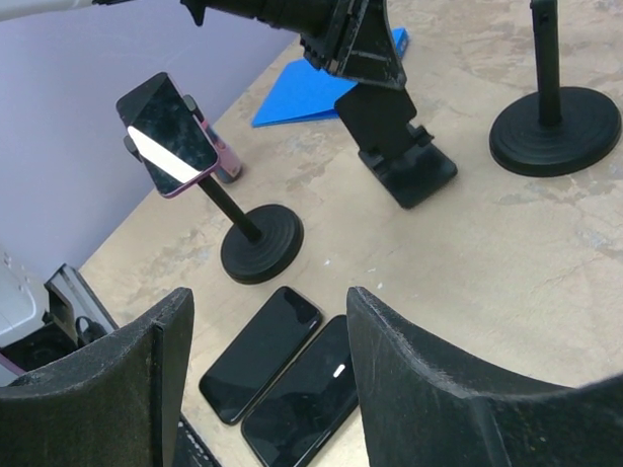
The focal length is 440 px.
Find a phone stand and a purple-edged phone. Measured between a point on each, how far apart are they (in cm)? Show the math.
Phone stand: at (557, 129), depth ≈ 42.0 cm
Purple-edged phone: at (178, 156), depth ≈ 43.5 cm
Offset across the image ≈ 36.8 cm
Depth offset = 43.5 - 42.0 = 1.5 cm
Total distance = sqrt(offset across the image^2 + depth offset^2) = sqrt(36.8^2 + 1.5^2) = 36.8 cm
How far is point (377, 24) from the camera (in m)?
0.369
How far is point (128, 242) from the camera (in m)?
0.710
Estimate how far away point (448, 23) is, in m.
0.628
